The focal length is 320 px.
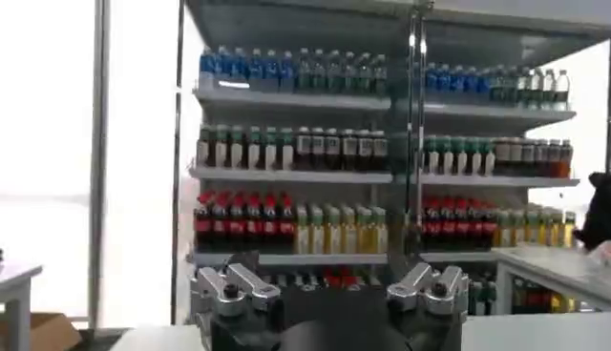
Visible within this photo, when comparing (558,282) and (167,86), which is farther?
(167,86)

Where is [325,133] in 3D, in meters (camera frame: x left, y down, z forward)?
(-0.085, -0.212, 1.441)

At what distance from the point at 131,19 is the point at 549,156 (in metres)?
2.429

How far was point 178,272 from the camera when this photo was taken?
125.2cm

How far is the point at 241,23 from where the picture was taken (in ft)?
4.714

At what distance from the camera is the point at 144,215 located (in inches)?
73.77

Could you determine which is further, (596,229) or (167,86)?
(167,86)

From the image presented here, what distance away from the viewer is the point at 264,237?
4.527 ft

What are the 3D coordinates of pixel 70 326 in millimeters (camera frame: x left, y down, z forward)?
(1279, 796, 1691)

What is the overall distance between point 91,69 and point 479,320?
7.279ft

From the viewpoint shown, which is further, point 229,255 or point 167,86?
point 167,86

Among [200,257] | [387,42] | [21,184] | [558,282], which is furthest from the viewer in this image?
[21,184]

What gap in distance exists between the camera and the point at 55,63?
1.808 m

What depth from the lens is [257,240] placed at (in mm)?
1375

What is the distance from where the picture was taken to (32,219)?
1.808 meters

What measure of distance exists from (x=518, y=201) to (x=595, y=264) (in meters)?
0.998

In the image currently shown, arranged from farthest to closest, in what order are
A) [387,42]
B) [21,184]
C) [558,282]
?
[21,184], [387,42], [558,282]

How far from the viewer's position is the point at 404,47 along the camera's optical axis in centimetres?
136.9

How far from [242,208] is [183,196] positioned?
245mm

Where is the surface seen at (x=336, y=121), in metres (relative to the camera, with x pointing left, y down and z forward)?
(-0.160, -0.308, 1.679)

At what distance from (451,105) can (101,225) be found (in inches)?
79.46

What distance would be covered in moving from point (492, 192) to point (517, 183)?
320 mm

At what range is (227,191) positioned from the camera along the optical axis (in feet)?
5.356
